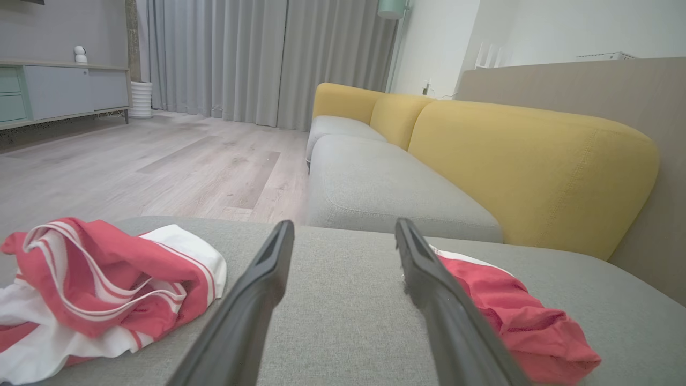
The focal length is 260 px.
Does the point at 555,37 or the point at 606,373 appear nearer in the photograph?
the point at 606,373

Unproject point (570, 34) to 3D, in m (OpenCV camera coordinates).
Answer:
(1.188, -0.889, 1.289)

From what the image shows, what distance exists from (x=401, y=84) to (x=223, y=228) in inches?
121.37

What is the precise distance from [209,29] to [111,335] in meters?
4.009

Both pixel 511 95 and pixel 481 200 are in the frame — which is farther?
pixel 511 95

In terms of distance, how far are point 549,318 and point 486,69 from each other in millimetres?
1716

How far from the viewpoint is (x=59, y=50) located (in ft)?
6.459

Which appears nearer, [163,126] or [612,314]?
[612,314]

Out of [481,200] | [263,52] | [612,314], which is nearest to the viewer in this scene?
[612,314]

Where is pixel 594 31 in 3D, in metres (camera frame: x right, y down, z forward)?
(1.201, -0.826, 1.163)

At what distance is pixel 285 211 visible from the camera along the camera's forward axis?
1349 mm

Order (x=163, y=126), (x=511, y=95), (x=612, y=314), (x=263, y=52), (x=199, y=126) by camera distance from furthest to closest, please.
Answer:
(x=263, y=52) > (x=199, y=126) > (x=163, y=126) > (x=511, y=95) > (x=612, y=314)

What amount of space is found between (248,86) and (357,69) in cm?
147.7

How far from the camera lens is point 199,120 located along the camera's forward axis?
10.423 feet

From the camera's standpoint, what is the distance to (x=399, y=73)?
3.148 m

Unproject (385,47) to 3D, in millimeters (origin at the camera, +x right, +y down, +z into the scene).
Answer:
(571, -2117, 3489)

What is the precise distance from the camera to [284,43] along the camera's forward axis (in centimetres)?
333.1

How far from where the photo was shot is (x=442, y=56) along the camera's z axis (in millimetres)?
2061

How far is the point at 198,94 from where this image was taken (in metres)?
3.445

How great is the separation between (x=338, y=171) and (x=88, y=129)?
2.439 m

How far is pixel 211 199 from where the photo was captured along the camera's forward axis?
4.348 ft

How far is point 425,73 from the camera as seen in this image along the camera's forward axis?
2.357 meters

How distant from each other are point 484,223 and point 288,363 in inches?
28.04
